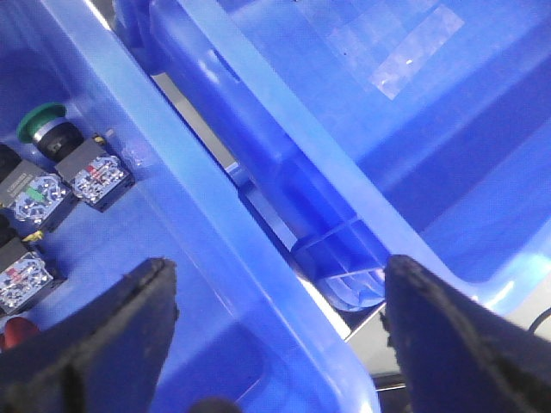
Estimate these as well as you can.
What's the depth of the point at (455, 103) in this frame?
43.7 cm

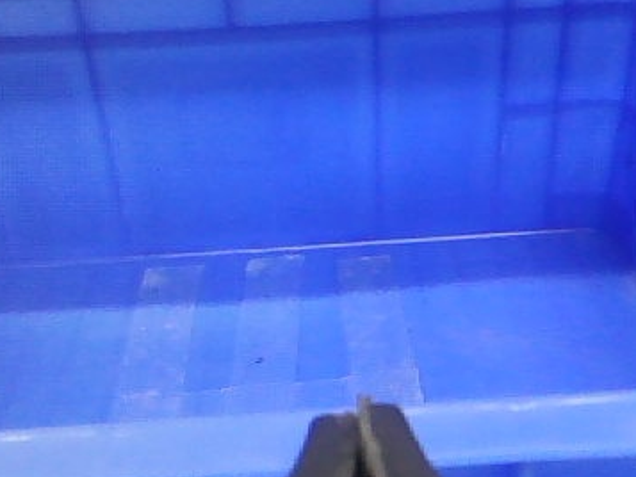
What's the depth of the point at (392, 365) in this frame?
39.4 cm

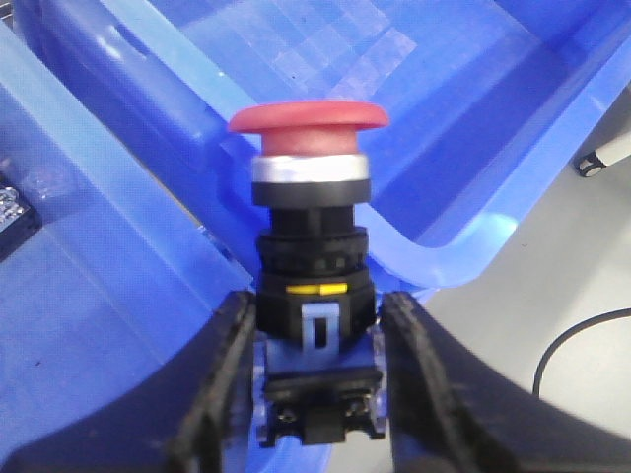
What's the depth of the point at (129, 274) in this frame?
23.4 cm

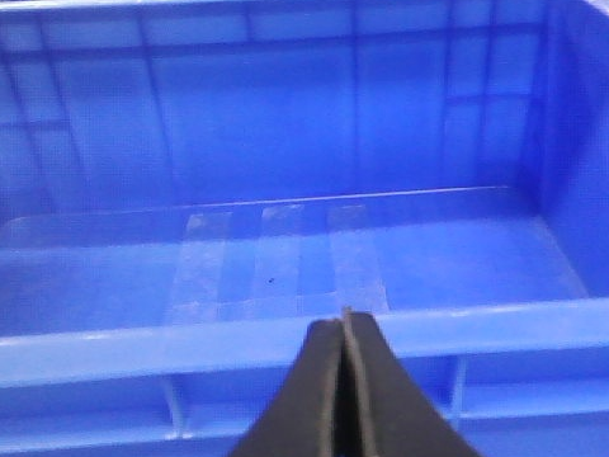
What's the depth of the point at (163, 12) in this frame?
39.2 cm

